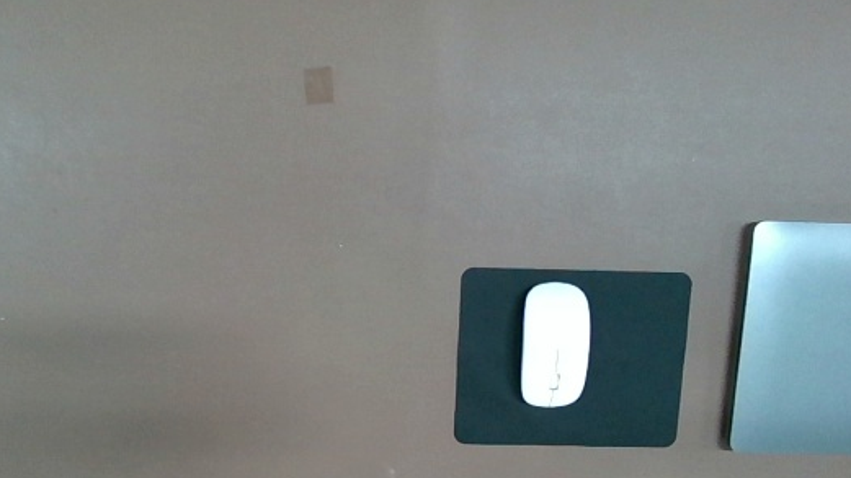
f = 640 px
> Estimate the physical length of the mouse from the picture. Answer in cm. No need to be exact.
11 cm
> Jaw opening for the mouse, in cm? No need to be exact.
6 cm
